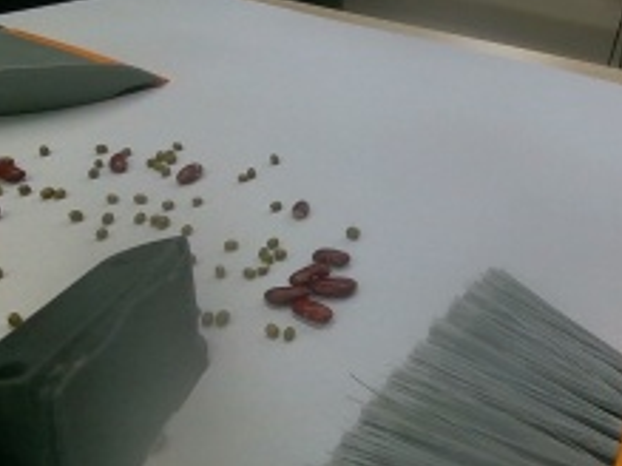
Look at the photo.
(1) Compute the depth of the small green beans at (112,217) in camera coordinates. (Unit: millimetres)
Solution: 278 millimetres
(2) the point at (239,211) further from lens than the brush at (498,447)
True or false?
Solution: True
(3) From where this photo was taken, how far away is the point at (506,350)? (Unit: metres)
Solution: 0.185 metres
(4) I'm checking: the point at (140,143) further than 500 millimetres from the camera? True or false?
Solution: False
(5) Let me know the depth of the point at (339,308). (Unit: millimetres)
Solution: 219 millimetres
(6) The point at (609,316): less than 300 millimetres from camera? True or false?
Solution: True
